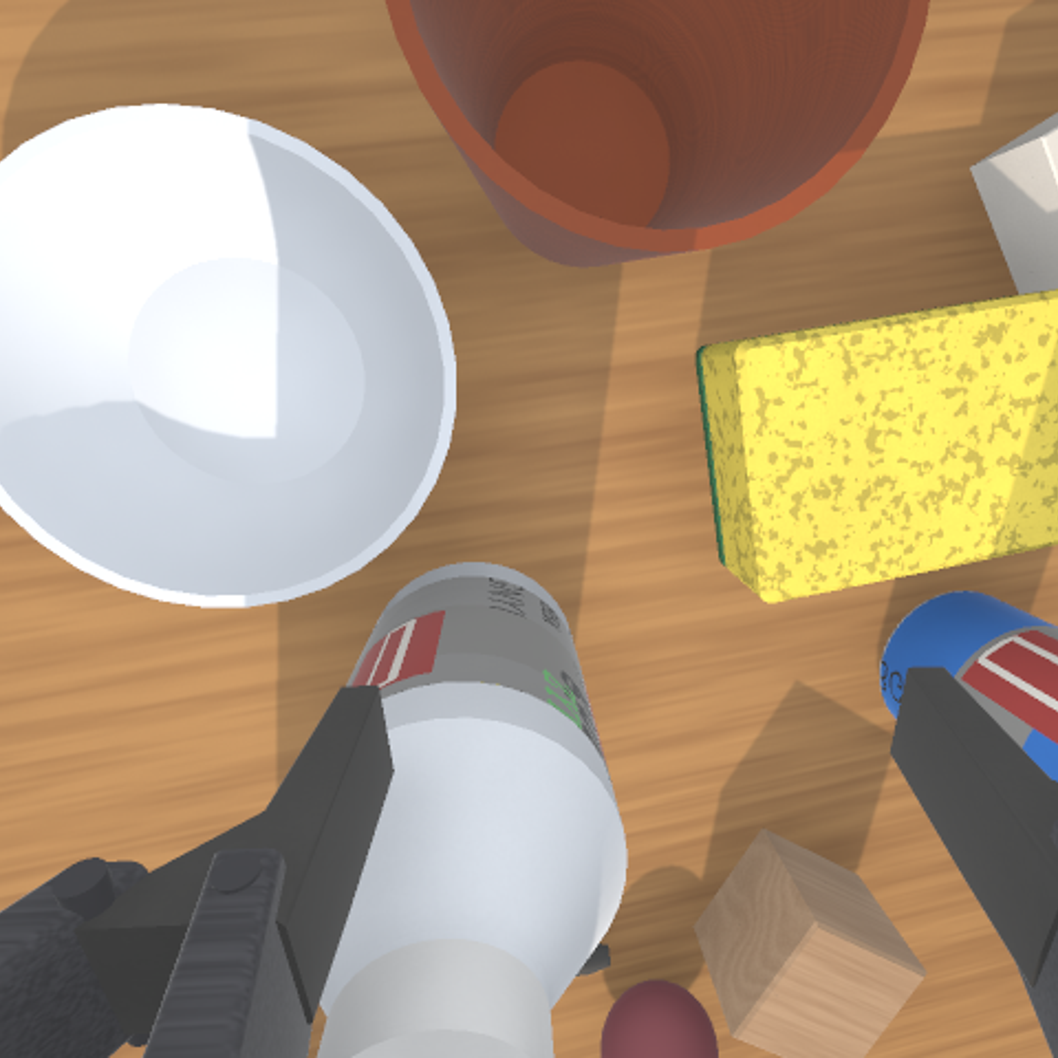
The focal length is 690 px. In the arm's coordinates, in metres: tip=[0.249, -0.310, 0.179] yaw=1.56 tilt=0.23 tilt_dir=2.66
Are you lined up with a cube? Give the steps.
Cube: at (803, 955)
Going straight down, the gripper lands at: (572, 543)
Error right in the image ≈ 0.061 m
Error up in the image ≈ -0.116 m
Image right, in the arm's axes = (cos(yaw), sin(yaw)) = (cos(1.56), sin(1.56)) = (0.011, 1.000)
Image up, in the arm's axes = (-sin(yaw), cos(yaw)) = (-1.000, 0.011)
Move = error right × image right + error up × image up = 0.061 × (0.011, 1.000) + (-0.116) × (-1.000, 0.011) = (0.117, 0.060) m
Target = tip + move = (0.249, -0.310) + (0.117, 0.060) = (0.366, -0.250) m
Length of the move = √(0.117² + 0.060²) = 0.131 m
Lined up (within 0.02 m)? 0.131 ≥ 0.02, so no
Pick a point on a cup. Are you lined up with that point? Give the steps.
Cup: at (657, 111)
Going straight down, the gripper lands at: (572, 543)
Error right in the image ≈ 0.026 m
Error up in the image ≈ 0.118 m
Image right, in the arm's axes = (cos(yaw), sin(yaw)) = (cos(1.56), sin(1.56)) = (0.011, 1.000)
Image up, in the arm's axes = (-sin(yaw), cos(yaw)) = (-1.000, 0.011)
Move = error right × image right + error up × image up = 0.026 × (0.011, 1.000) + 0.118 × (-1.000, 0.011) = (-0.118, 0.027) m
Target = tip + move = (0.249, -0.310) + (-0.118, 0.027) = (0.131, -0.283) m
Length of the move = √((-0.118)² + 0.027²) = 0.121 m
Lined up (within 0.02 m)? 0.121 ≥ 0.02, so no
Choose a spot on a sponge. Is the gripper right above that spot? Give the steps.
Sponge: at (913, 439)
Going straight down, the gripper lands at: (572, 543)
Error right in the image ≈ 0.086 m
Error up in the image ≈ 0.033 m
Image right, in the arm's axes = (cos(yaw), sin(yaw)) = (cos(1.56), sin(1.56)) = (0.011, 1.000)
Image up, in the arm's axes = (-sin(yaw), cos(yaw)) = (-1.000, 0.011)
Move = error right × image right + error up × image up = 0.086 × (0.011, 1.000) + 0.033 × (-1.000, 0.011) = (-0.032, 0.086) m
Target = tip + move = (0.249, -0.310) + (-0.032, 0.086) = (0.217, -0.224) m
Length of the move = √((-0.032)² + 0.086²) = 0.092 m
Lined up (within 0.02 m)? 0.092 ≥ 0.02, so no
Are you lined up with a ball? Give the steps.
Ball: at (657, 1023)
Going straight down, the gripper lands at: (572, 543)
Error right in the image ≈ 0.022 m
Error up in the image ≈ -0.155 m
Image right, in the arm's axes = (cos(yaw), sin(yaw)) = (cos(1.56), sin(1.56)) = (0.011, 1.000)
Image up, in the arm's axes = (-sin(yaw), cos(yaw)) = (-1.000, 0.011)
Move = error right × image right + error up × image up = 0.022 × (0.011, 1.000) + (-0.155) × (-1.000, 0.011) = (0.155, 0.020) m
Target = tip + move = (0.249, -0.310) + (0.155, 0.020) = (0.404, -0.290) m
Length of the move = √(0.155² + 0.020²) = 0.156 m
Lined up (within 0.02 m)? 0.156 ≥ 0.02, so no
